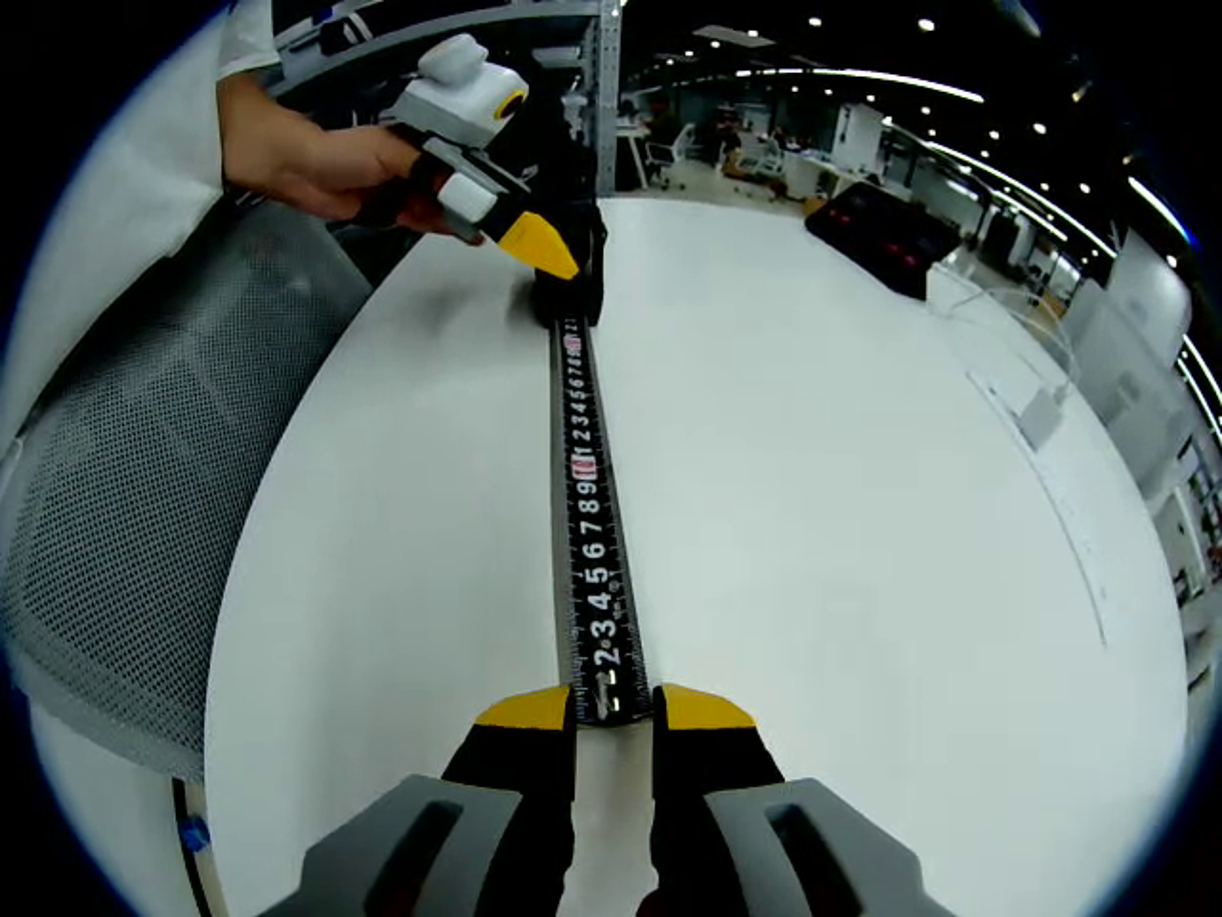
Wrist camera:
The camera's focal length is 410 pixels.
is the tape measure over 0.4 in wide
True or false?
True

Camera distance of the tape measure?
5.7 in

